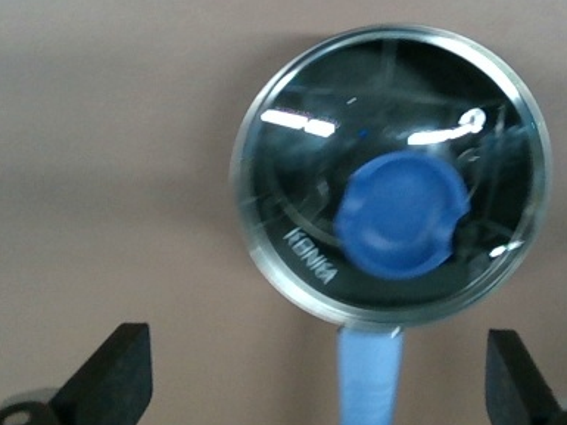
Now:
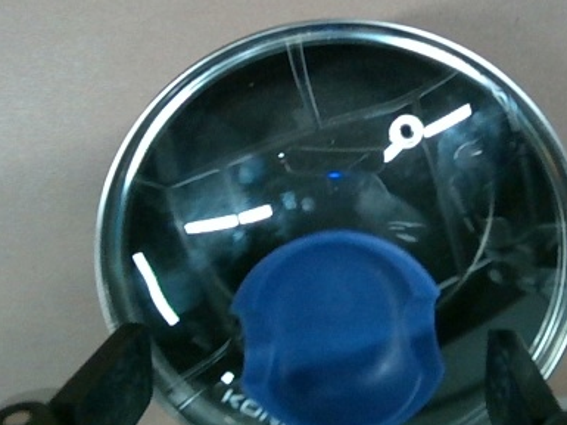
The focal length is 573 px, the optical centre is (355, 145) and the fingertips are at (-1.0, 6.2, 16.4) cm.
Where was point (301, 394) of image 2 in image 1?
[364, 237]
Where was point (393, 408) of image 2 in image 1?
[412, 265]
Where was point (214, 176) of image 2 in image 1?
[331, 96]
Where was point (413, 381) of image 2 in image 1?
[430, 254]
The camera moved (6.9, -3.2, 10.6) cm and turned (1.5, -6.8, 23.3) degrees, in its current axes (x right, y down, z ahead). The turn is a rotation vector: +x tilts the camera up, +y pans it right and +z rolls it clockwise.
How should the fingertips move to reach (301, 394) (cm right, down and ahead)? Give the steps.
Match in image 1: (364, 237)
Lens distortion: small
With the camera's turn undone = (364, 237) rotated by (-1.5, 6.8, -23.3) degrees = (470, 228)
Shift in x = 470 - 301 = 169 px
Pixels from centre = 470 - 355 = 115 px
Depth = (focal length * move right - pixels from centre * move ahead) / shift = (573 * 6.9 - 115 * 10.6) / 169 = (3953.7 - 1219) / 169 = 2734.7 / 169 = 16.2 cm
Right of the camera = (x - centre x) * depth / focal length = (301 - 355) * 16.2 / 573 = -1.5 cm
Down from the camera = (y - centre y) * depth / focal length = (394 - 145) * 16.2 / 573 = 7.0 cm
From the fingertips = (right, down, depth) - fingertips = (-1.5, 7.0, 16.2) - (-1.0, 6.2, 16.4) = (-0.5, 0.8, -0.2) cm
Would the fingertips close on that exact spot? yes
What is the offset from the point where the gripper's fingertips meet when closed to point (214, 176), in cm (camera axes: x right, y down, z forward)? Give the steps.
Match in image 1: (331, 96)
Lens distortion: small
With the camera's turn undone = (331, 96) rotated by (-1.5, 6.8, -23.3) degrees = (383, 111)
Shift in x = 383 - 214 = 169 px
Pixels from centre = 383 - 355 = 28 px
Depth = (focal length * move right - pixels from centre * move ahead) / shift = (573 * 6.9 - 28 * 10.6) / 169 = (3953.7 - 296.8) / 169 = 3656.9 / 169 = 21.6 cm
Right of the camera = (x - centre x) * depth / focal length = (214 - 355) * 21.6 / 573 = -5.3 cm
Down from the camera = (y - centre y) * depth / focal length = (176 - 145) * 21.6 / 573 = 1.2 cm
From the fingertips = (right, down, depth) - fingertips = (-5.3, 1.2, 21.6) - (-1.0, 6.2, 16.4) = (-4.3, -5.0, 5.2) cm
Would the fingertips close on that exact spot? no
